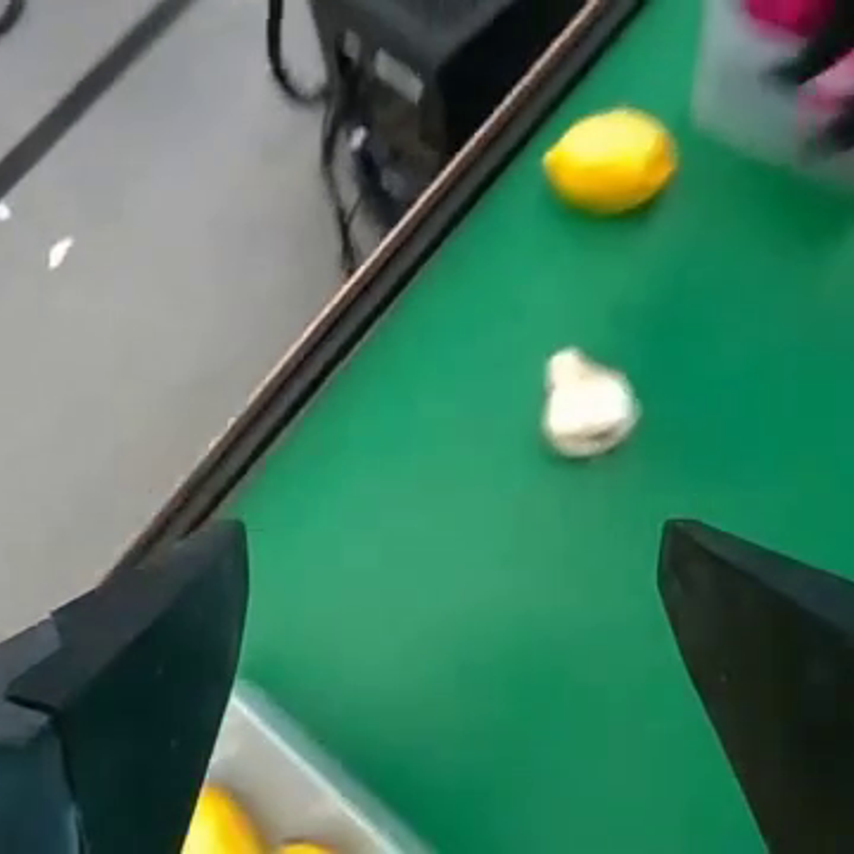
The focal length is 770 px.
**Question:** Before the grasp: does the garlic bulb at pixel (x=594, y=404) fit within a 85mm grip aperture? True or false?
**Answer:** true

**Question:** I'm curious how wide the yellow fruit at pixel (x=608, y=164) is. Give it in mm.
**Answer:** About 64mm.

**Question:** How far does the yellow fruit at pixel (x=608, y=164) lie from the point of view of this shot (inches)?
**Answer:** The depth is 17.1in.

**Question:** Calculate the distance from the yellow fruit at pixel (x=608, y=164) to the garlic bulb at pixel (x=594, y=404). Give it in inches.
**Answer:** 5.8in

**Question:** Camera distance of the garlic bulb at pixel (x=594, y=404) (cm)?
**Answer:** It's 38.9cm away.

